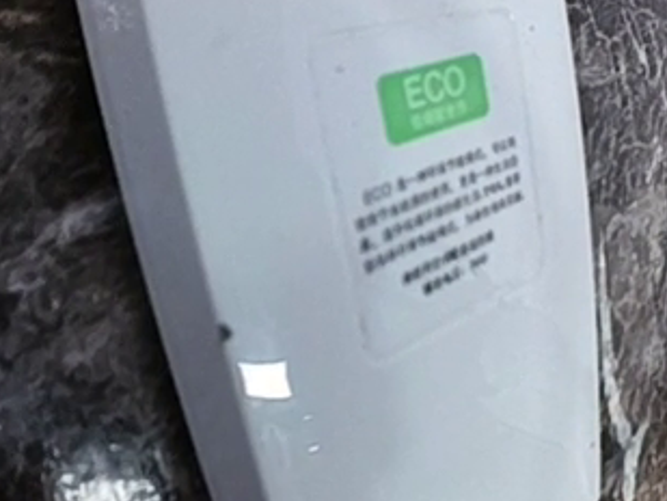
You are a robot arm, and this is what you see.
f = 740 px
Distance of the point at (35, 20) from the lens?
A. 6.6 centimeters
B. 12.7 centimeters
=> A
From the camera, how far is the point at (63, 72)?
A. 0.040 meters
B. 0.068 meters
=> B
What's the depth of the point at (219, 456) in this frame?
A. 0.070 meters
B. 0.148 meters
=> A
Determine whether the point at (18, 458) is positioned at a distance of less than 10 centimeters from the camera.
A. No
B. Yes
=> B
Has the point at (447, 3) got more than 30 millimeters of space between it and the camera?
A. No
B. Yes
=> B
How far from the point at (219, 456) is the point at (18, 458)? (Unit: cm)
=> 2.0 centimeters
